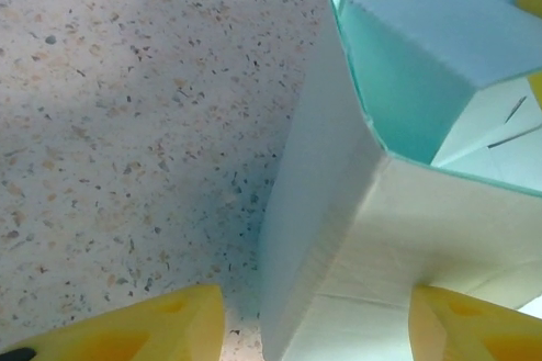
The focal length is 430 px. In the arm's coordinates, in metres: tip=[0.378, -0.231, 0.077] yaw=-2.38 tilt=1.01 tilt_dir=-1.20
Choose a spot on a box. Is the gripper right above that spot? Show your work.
Box: pixel (398, 217)
Going straight down, the gripper lands at: (316, 307)
Gap right in the picture ~ -0.002 m
Gap up in the picture ~ 0.013 m
Picture right, in the arm's axes = (cos(yaw), sin(yaw)) = (cos(-2.38), sin(-2.38)) = (-0.724, -0.690)
Picture up, in the arm's axes = (-sin(yaw), cos(yaw)) = (0.690, -0.724)
Move = gap right * picture right + gap up * picture up = -0.002 * (-0.724, -0.690) + 0.013 * (0.690, -0.724) = (0.010, -0.008) m
Goal = tip + move = (0.378, -0.231) + (0.010, -0.008) = (0.388, -0.239) m
Distance to move = sqrt(0.010**2 + (-0.008)**2) = 0.013 m
Lined up (within 0.02 m)? 0.013 < 0.02, so yes
